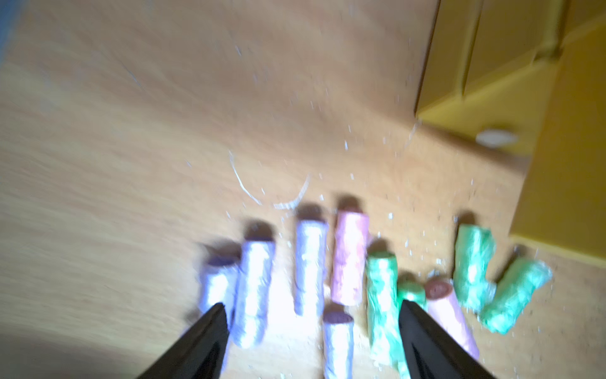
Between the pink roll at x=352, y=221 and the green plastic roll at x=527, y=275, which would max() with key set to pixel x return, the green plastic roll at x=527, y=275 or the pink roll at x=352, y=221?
the green plastic roll
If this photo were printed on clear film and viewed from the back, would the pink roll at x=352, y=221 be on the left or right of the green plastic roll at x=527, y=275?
right
